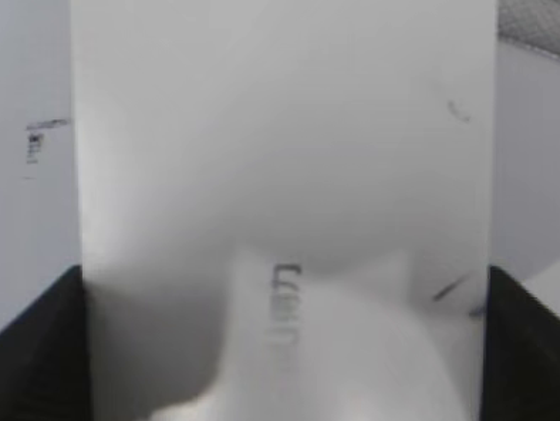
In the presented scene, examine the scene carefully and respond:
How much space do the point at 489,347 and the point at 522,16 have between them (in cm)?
5.8

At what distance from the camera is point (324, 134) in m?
0.099

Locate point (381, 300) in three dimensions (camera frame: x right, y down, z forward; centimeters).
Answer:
(1.5, 1.3, 10.4)

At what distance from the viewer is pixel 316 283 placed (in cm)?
10.4

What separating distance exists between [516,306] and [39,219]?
0.094 meters

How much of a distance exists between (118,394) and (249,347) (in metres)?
0.021

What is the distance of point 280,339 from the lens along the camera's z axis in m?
0.106

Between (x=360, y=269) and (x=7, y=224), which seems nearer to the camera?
(x=360, y=269)

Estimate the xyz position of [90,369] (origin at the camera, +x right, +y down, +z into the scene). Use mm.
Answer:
(-28, 23, 107)

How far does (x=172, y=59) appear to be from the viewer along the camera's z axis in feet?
0.319

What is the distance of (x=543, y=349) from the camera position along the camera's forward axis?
0.089m

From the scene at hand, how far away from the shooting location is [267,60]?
3.81 inches

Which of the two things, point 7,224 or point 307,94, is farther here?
point 7,224

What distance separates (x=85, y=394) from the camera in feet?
0.344

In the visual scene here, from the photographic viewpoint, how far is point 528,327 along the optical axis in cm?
9.4

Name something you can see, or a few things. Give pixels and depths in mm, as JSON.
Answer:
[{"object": "eraser", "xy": [280, 103], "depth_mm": 98}]
